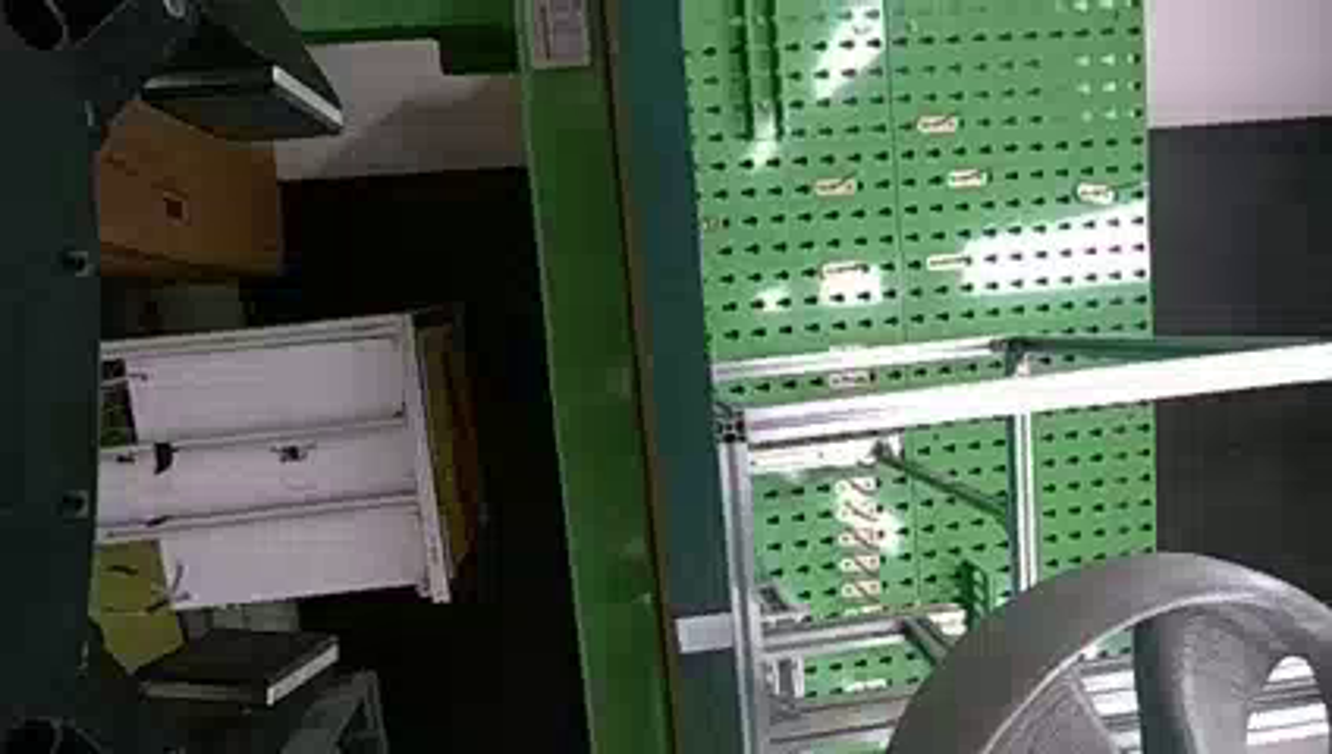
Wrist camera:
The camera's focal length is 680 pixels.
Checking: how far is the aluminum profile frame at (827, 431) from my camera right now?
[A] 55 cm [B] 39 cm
B
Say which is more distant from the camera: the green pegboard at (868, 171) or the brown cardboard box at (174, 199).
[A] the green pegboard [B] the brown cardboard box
A
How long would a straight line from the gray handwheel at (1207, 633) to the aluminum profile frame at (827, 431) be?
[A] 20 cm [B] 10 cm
A
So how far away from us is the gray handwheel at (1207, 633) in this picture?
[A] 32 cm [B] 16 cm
A
